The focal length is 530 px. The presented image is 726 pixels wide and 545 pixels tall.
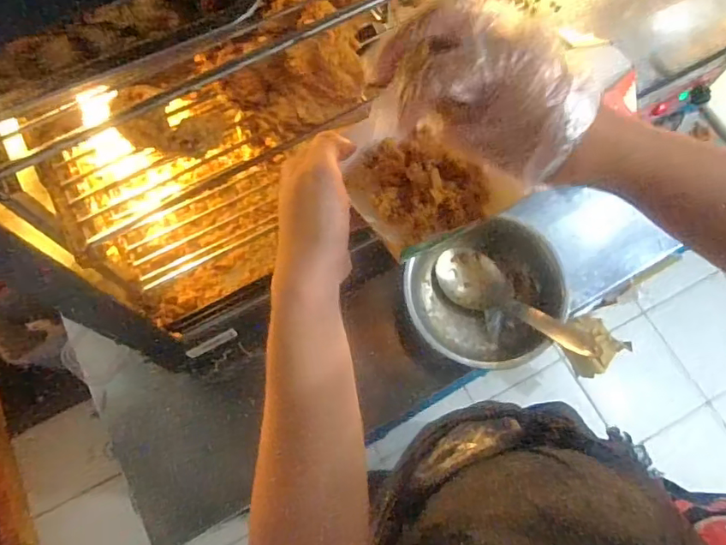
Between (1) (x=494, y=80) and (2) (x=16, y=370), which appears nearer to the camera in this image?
(1) (x=494, y=80)

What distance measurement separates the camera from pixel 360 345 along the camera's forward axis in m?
0.786

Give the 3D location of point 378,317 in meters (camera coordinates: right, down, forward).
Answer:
(0.024, 0.067, 0.784)

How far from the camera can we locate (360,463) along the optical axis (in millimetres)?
410

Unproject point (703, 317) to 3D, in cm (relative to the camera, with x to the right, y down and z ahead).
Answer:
(43.8, 5.8, 67.3)

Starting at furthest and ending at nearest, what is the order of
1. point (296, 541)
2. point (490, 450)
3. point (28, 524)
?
point (28, 524), point (490, 450), point (296, 541)

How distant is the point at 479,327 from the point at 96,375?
20.53 inches

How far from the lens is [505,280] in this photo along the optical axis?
73.0 cm

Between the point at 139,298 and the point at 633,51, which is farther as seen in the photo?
the point at 633,51

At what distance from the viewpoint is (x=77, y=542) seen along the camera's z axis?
1.362m

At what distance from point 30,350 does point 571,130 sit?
1.482 m

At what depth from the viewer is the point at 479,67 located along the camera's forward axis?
0.894ft

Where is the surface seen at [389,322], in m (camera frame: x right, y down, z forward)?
(0.041, 0.075, 0.783)

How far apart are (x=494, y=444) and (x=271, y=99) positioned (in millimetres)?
374

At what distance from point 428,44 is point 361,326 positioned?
0.535m

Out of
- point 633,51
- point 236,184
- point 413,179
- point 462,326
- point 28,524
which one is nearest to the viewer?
point 413,179

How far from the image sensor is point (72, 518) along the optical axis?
1379 mm

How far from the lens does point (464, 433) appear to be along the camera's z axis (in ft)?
1.723

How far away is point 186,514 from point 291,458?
39.4 centimetres

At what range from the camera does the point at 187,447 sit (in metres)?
0.700

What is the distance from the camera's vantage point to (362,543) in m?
0.394

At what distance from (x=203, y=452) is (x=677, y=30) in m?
0.900
